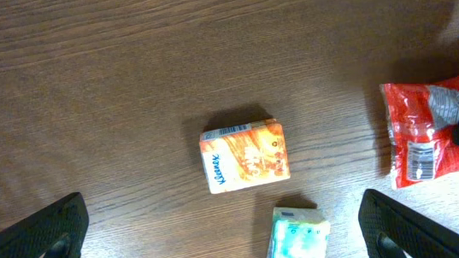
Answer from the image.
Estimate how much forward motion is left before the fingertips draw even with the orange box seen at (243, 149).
~14 cm
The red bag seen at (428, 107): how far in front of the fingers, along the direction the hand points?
~14 cm
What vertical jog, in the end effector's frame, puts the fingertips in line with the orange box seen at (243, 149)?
down by 7 cm
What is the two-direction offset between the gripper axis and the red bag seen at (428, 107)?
right by 18 cm; down by 3 cm
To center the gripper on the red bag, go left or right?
right
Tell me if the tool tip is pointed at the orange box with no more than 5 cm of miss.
no
